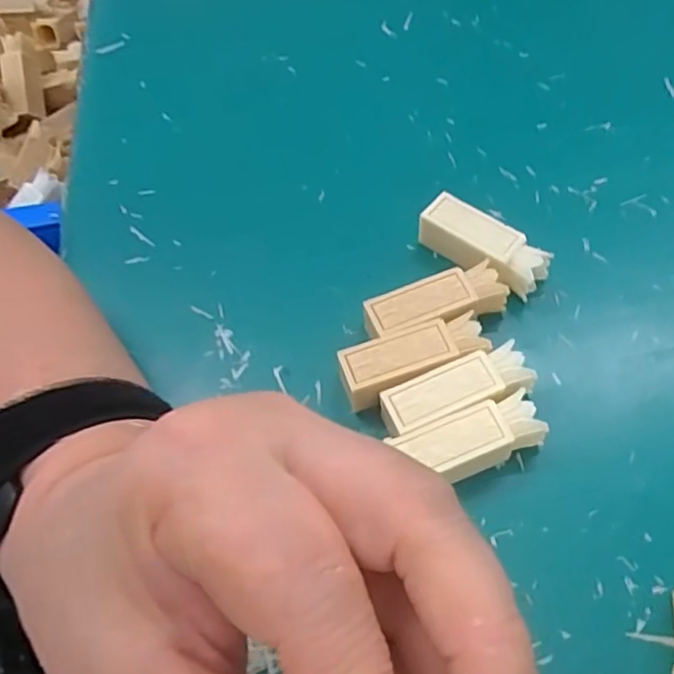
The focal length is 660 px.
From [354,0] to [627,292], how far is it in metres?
0.277

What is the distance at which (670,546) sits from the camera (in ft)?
0.763

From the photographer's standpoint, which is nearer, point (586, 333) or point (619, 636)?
point (619, 636)

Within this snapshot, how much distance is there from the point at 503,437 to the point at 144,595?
15.6 centimetres

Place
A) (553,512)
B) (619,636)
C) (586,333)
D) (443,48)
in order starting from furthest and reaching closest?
(443,48) → (586,333) → (553,512) → (619,636)

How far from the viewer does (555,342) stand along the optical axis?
28.4 centimetres

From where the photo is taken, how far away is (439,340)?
270mm

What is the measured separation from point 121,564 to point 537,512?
0.563 ft

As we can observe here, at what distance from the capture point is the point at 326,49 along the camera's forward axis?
0.409 metres

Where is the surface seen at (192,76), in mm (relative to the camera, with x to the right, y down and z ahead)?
(-79, -149, 399)

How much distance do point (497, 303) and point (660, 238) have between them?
0.327 feet

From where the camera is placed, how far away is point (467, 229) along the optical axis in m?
0.301

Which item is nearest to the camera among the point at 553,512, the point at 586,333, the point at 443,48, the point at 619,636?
the point at 619,636

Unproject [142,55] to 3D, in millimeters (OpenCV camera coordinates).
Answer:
(-111, -166, 416)

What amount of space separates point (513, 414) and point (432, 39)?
0.266 metres

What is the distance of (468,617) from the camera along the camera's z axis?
0.103 m

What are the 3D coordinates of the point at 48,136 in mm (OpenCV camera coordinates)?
(-213, -152, 541)

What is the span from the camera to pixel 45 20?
60.0 centimetres

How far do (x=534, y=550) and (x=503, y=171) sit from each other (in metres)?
0.200

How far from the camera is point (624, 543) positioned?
0.236 metres

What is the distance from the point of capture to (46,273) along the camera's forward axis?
262 millimetres

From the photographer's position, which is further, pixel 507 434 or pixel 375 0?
pixel 375 0

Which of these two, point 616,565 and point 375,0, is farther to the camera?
point 375,0
